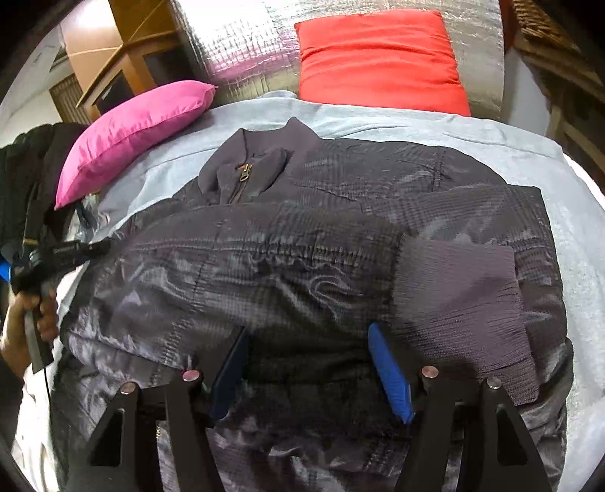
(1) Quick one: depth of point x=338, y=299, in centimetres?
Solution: 12.0 centimetres
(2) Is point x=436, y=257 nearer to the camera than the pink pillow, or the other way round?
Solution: Point x=436, y=257
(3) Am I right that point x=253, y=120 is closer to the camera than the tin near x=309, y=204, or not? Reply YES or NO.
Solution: Not found
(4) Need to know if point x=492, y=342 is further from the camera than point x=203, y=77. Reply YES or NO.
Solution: NO
